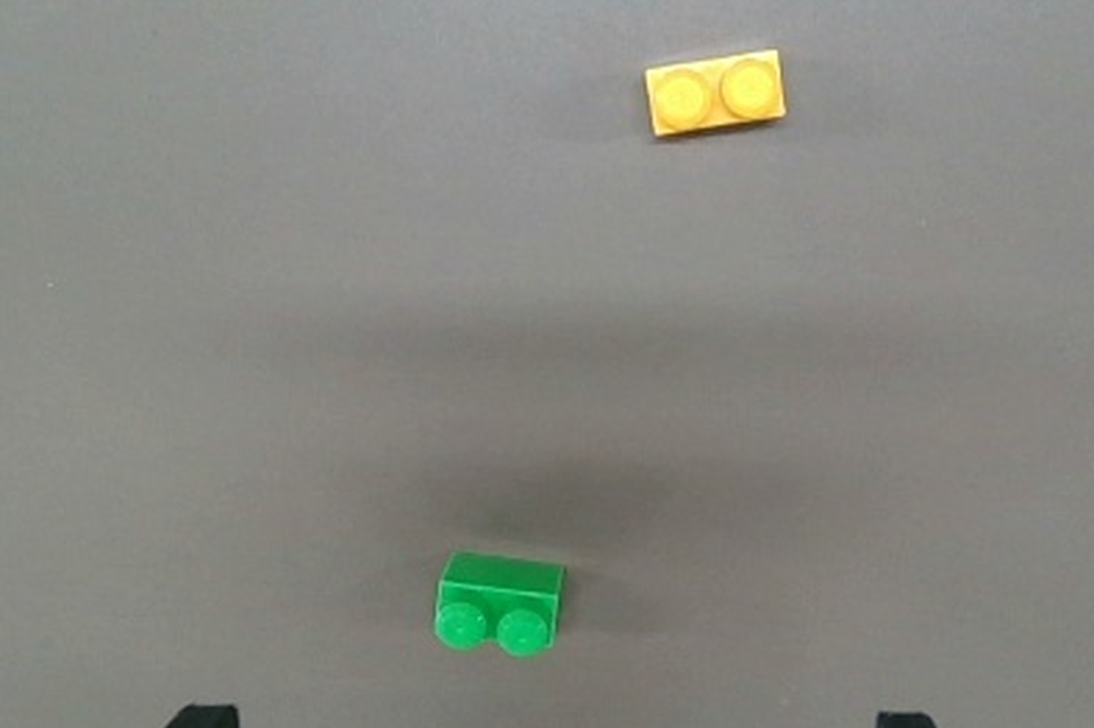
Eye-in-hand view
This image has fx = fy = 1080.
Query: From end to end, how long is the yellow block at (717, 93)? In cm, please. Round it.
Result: 6 centimeters
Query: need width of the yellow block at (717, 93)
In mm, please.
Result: 33 millimeters
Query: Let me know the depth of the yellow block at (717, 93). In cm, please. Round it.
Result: 51 centimeters
